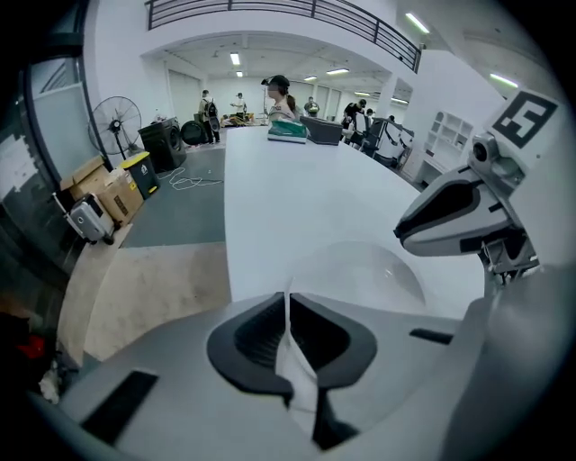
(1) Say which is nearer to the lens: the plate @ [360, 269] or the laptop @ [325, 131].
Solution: The plate
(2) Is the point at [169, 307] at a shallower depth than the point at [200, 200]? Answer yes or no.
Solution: Yes
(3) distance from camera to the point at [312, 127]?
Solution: 50.8 cm
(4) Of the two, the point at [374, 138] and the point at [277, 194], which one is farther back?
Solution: The point at [374, 138]
